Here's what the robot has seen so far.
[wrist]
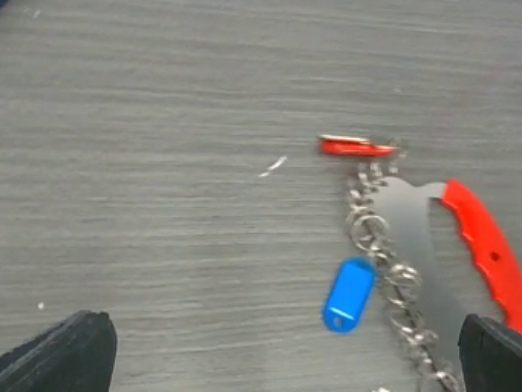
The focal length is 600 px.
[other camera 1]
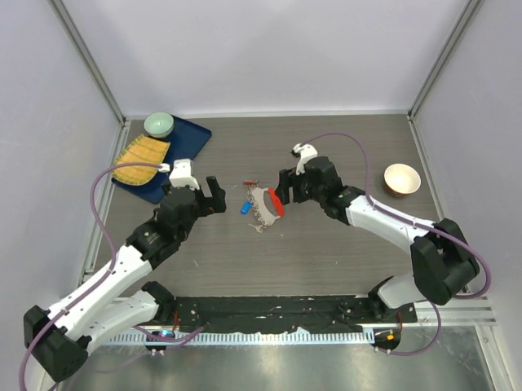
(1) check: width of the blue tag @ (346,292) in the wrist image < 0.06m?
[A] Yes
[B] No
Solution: [A]
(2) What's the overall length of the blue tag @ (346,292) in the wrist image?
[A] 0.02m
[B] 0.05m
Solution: [B]
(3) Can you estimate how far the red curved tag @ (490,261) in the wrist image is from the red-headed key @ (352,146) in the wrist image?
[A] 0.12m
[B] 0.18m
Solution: [A]
